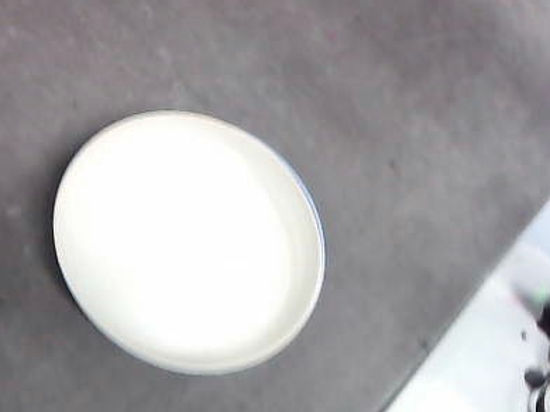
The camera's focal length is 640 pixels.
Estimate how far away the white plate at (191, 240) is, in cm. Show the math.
Real size ≈ 20.4 cm
Edges: (70, 163), (305, 320)
Size in pixels = √((305 − 70)² + (320 − 163)²) = 283 px
Distance = focal length × real size ÷ size in pixels = 640 × 20.4 ÷ 283 = 46.1 cm
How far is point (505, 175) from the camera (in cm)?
59.4
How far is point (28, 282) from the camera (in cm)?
45.4
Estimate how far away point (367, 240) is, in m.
0.538
